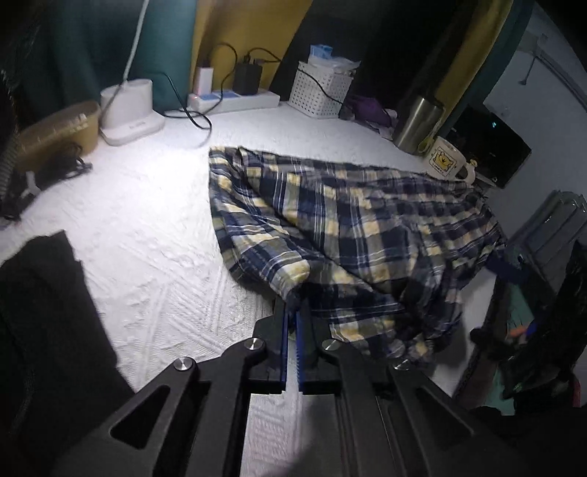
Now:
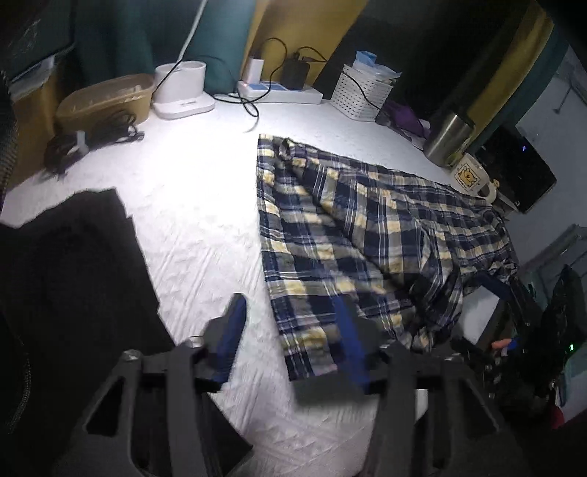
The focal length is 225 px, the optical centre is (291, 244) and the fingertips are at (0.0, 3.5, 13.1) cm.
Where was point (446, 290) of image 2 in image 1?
[442, 291]
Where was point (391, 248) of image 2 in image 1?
[371, 254]
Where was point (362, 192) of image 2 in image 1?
[330, 195]
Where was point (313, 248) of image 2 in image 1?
[281, 268]
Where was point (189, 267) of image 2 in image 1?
[144, 311]
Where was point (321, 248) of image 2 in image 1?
[290, 267]
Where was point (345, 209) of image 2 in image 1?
[312, 218]
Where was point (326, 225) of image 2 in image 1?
[294, 237]
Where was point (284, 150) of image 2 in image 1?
[238, 160]
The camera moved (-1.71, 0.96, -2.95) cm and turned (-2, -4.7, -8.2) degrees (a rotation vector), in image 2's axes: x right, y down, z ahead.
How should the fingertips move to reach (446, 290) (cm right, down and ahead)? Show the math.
Match in image 1: (442, 291)
Lens distortion: too large to triangulate
Estimated depth: about 18.3 cm
Right of the camera: about 15.6 cm
Down from the camera: about 4.7 cm
Offset = (right, down, depth) - fingertips = (15.6, 4.7, 18.3) - (0.0, 3.5, 13.1) = (15.6, 1.2, 5.2) cm
If I closed now, would that point be between the fingertips? no
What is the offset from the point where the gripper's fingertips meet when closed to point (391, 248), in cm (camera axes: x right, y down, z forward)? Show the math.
Match in image 1: (371, 254)
Lens distortion: too large to triangulate
Estimated depth: about 21.4 cm
Right of the camera: about 10.3 cm
Down from the camera: about 0.4 cm
Offset = (right, down, depth) - fingertips = (10.3, 0.4, 21.4) - (0.0, 3.5, 13.1) = (10.3, -3.1, 8.3) cm
If I closed now, would that point be between the fingertips? no
